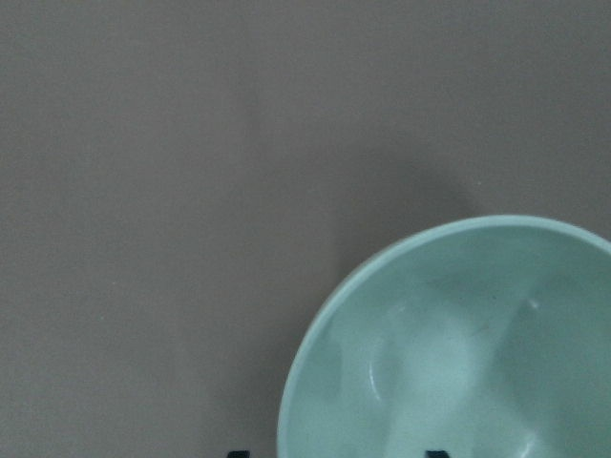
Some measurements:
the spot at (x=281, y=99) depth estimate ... 17.9 cm.
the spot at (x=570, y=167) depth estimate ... 19.1 cm.
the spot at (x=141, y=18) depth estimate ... 17.2 cm.
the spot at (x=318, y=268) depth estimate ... 18.7 cm.
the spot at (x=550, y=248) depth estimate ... 16.0 cm.
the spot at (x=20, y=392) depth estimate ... 18.3 cm.
